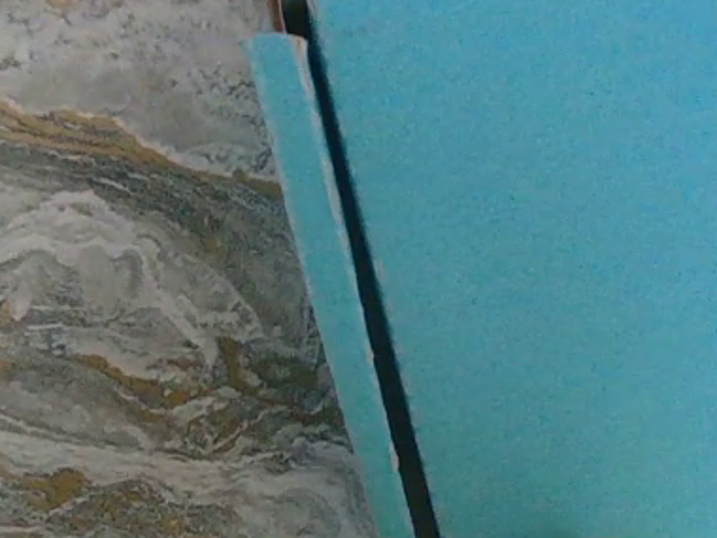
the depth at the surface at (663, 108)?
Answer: about 0.092 meters
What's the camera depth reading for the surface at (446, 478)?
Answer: about 0.090 meters
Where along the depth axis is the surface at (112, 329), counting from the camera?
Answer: about 0.103 meters
